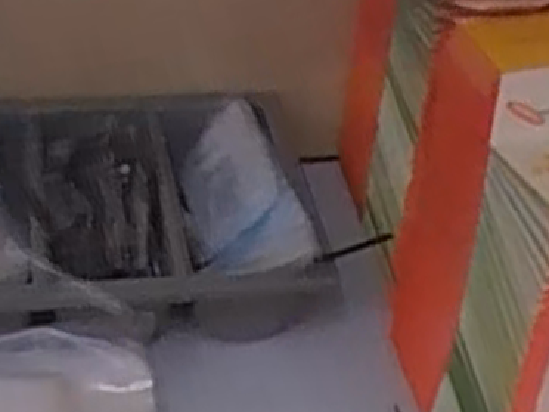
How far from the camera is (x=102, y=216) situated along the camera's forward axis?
3.367 feet

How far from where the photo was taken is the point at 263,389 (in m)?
0.99

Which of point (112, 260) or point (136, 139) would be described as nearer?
point (112, 260)

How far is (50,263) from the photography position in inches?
37.11

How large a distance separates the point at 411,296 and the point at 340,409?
4.58 inches

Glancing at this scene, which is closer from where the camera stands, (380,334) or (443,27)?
(443,27)

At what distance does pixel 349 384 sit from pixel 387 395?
0.03 metres

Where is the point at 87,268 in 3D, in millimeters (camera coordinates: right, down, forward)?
(-155, 52, 931)

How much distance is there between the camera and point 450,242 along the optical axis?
36.46 inches

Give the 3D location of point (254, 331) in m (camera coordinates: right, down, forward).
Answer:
(-0.018, 0.111, 0.996)

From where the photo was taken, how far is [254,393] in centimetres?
98.9

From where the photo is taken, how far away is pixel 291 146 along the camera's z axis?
120.1 centimetres

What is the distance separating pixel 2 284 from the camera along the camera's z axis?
92.0 cm

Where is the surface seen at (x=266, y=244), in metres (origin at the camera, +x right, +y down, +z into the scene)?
(-0.008, 0.035, 1.035)

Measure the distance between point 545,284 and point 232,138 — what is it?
0.42 meters

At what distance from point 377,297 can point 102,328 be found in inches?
9.30

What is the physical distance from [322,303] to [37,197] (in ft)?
0.91

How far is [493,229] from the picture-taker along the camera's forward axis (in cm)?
79.3

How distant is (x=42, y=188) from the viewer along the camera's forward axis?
40.36 inches

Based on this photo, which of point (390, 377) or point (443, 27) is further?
point (390, 377)

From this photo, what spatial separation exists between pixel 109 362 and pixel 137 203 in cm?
16.8
